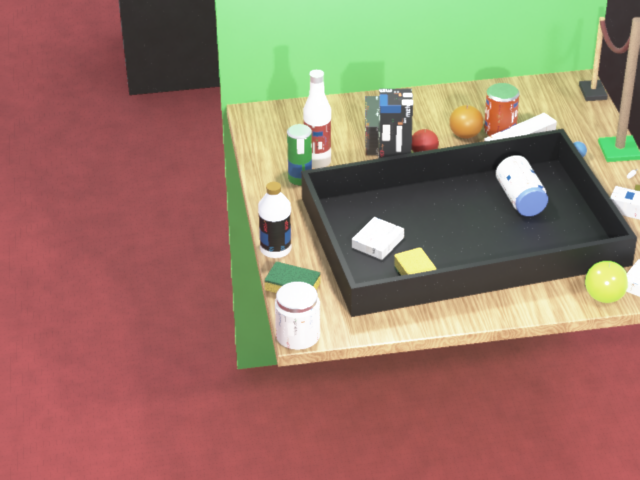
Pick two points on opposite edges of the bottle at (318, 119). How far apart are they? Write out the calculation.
Physical size ≈ 5.7 cm
Opposite edges: (304, 119), (330, 119)
Size in pixels = 330 - 304 = 26 px
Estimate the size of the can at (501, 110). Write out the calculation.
Physical size ≈ 10.8 cm
Opposite edges: (500, 131), (503, 83)
Size in pixels = √((503 - 500)² + (131 - 83)²) = 48 px
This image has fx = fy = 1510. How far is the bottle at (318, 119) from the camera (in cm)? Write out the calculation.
Distance = focal length · physical size / size in pixels = 1510 · 5.7 / 26 = 331.0 cm
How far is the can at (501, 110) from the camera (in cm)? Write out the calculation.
Distance = focal length · physical size / size in pixels = 1510 · 10.8 / 48 = 339.8 cm
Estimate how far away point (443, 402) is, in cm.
400.4
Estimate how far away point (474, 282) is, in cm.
300.7
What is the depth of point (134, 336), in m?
4.215
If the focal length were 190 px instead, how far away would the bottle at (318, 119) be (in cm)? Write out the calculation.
Distance = focal length · physical size / size in pixels = 190 · 5.7 / 26 = 41.7 cm
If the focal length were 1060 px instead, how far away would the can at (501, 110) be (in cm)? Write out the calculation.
Distance = focal length · physical size / size in pixels = 1060 · 10.8 / 48 = 238.5 cm
